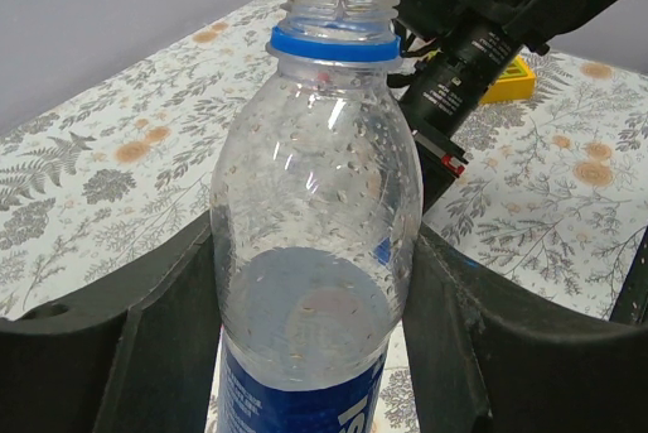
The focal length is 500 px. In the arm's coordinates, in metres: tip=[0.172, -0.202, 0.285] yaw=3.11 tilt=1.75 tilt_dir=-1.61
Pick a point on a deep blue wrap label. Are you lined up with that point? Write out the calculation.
Deep blue wrap label: at (265, 422)
Spot straight below the gripper: (313, 221)
Offset right in the image ≈ -0.013 m
Offset up in the image ≈ -0.048 m
Image right, in the arm's axes = (cos(yaw), sin(yaw)) = (cos(3.11), sin(3.11)) = (-1.000, 0.032)
Image up, in the arm's axes = (-sin(yaw), cos(yaw)) = (-0.032, -1.000)
Move = offset right × image right + offset up × image up = -0.013 × (-1.000, 0.032) + (-0.048) × (-0.032, -1.000) = (0.015, 0.048) m
Target = tip + move = (0.172, -0.202) + (0.015, 0.048) = (0.187, -0.154) m
Distance to move = √(0.015² + 0.048²) = 0.050 m
Lined up (within 0.02 m)? 0.050 ≥ 0.02, so no
